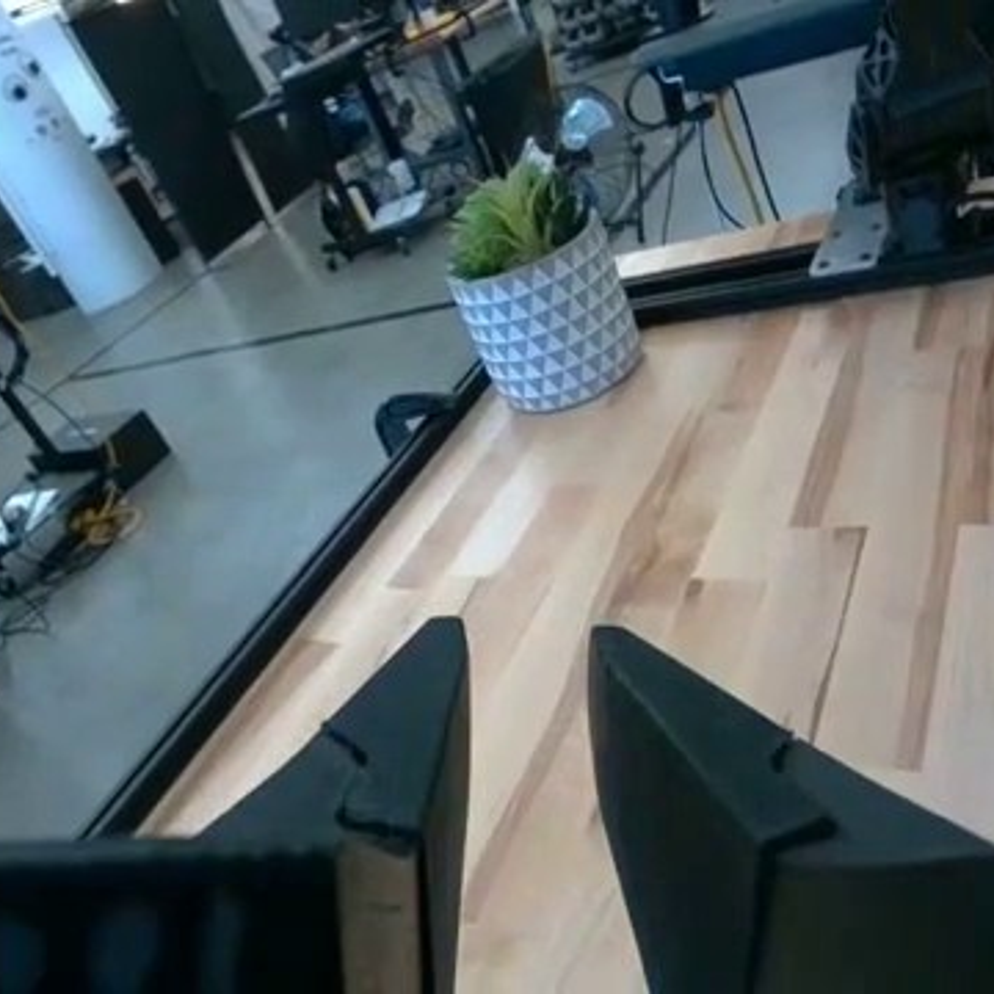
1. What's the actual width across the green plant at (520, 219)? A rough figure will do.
102 mm
